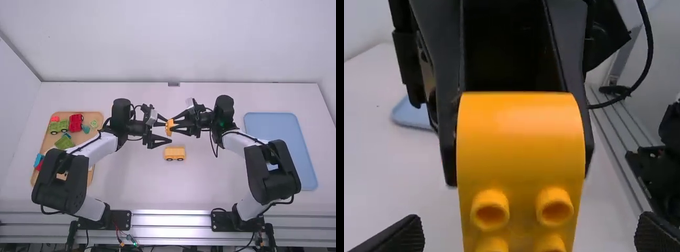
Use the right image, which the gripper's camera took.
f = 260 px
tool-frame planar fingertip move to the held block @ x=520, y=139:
left by 3mm and up by 44mm
